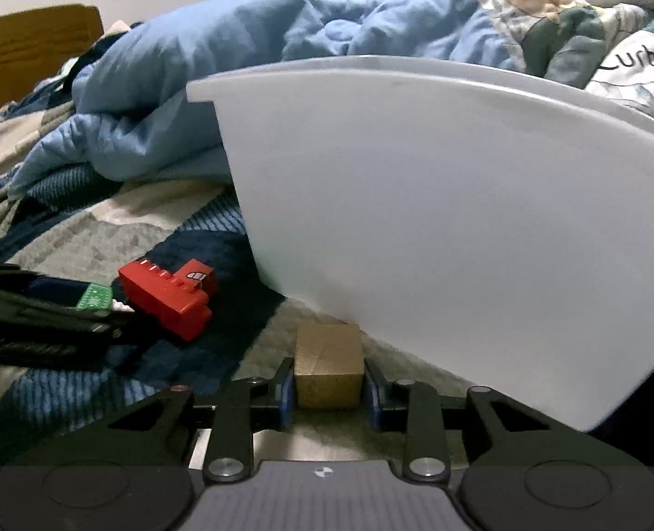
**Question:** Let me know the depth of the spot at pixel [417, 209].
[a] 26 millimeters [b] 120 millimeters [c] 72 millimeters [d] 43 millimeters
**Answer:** [b]

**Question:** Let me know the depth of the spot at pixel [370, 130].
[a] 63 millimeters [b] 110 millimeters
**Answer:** [b]

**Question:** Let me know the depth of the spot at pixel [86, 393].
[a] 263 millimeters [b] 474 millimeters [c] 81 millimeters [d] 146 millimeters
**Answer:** [d]

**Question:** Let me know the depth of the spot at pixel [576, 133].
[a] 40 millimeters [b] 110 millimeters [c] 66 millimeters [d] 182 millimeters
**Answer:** [c]

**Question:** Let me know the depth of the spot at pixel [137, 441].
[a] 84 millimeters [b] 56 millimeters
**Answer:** [b]

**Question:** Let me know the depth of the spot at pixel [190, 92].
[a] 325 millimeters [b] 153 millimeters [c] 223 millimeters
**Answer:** [b]

